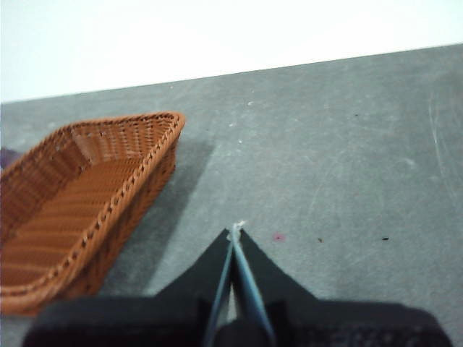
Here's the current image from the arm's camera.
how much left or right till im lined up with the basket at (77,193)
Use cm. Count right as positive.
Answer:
-19.8
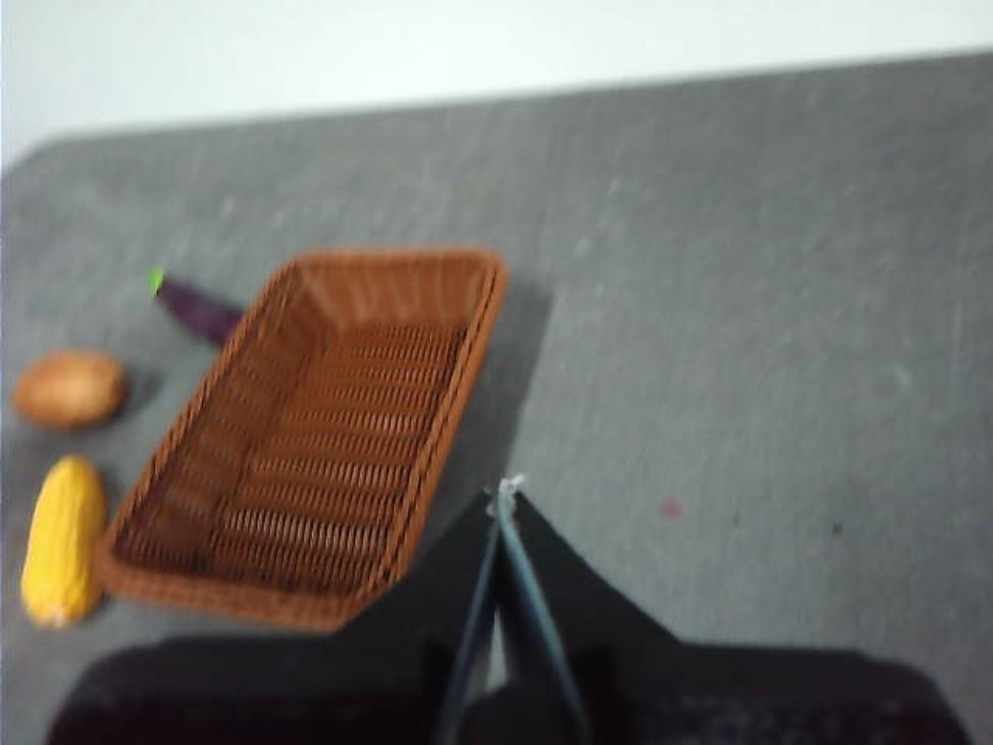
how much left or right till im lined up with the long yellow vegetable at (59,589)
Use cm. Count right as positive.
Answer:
-26.9
